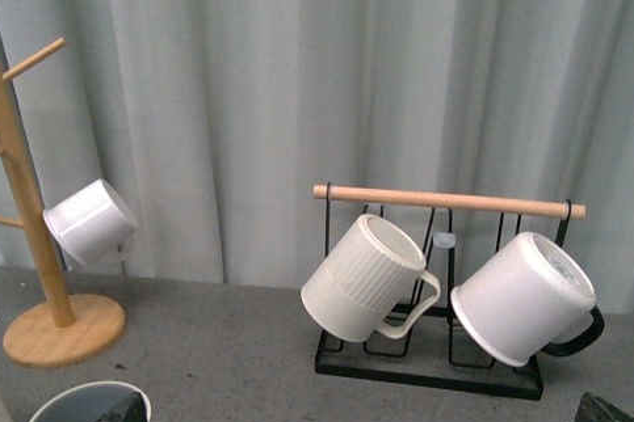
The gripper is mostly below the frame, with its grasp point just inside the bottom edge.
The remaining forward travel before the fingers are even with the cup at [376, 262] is 0.324 m.
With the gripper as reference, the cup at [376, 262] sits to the right.
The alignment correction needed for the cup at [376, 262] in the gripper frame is 0.049 m right and 0.135 m down.
